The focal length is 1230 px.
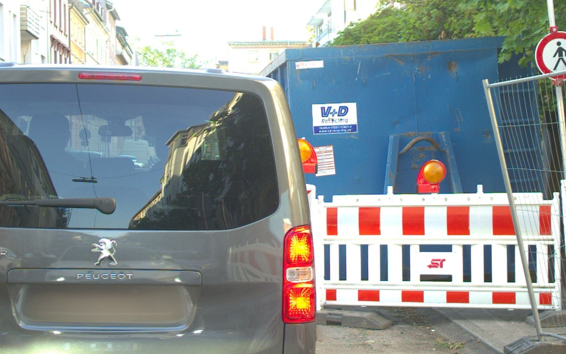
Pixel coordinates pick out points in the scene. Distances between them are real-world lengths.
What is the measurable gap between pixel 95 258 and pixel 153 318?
0.34 metres

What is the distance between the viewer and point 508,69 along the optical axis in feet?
40.7

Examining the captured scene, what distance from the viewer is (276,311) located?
5046mm

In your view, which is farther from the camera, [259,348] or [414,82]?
[414,82]

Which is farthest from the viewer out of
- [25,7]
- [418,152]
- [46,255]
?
[25,7]

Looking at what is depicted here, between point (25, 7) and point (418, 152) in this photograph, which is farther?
point (25, 7)

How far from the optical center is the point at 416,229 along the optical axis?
425 inches

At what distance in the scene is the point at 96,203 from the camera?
4885mm

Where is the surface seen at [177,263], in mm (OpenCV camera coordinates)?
(-430, 346, 4969)

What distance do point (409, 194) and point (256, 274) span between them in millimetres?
7417

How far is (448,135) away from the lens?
1231 centimetres

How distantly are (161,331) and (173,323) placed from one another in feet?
0.21

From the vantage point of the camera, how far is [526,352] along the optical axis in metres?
8.82

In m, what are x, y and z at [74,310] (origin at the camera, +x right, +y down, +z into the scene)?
(-0.83, 0.53, 4.90)

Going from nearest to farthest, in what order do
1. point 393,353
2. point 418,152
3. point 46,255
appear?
point 46,255, point 393,353, point 418,152

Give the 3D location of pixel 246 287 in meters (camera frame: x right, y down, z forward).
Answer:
(-0.15, 0.45, 4.99)

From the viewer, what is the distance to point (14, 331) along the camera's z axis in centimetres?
490

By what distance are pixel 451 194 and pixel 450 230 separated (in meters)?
1.71

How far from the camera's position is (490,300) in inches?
414

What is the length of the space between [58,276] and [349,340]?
5747mm

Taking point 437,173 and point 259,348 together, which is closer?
point 259,348

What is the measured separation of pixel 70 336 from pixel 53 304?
14 centimetres

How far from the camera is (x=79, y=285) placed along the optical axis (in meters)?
4.90
